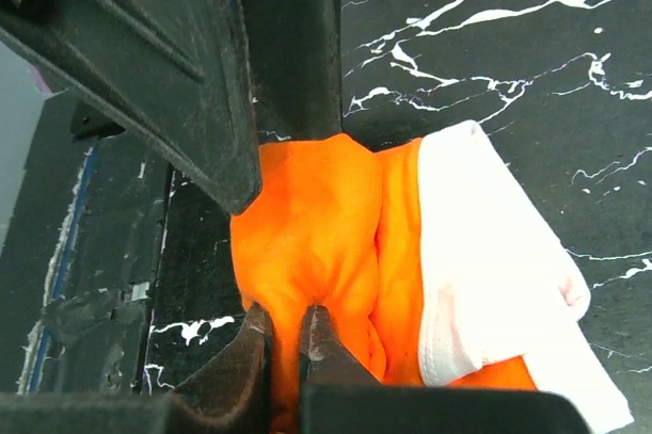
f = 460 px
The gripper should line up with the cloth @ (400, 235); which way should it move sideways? Right
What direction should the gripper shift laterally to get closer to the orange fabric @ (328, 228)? Right
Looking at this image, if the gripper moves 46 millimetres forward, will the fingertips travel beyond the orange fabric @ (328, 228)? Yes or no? Yes
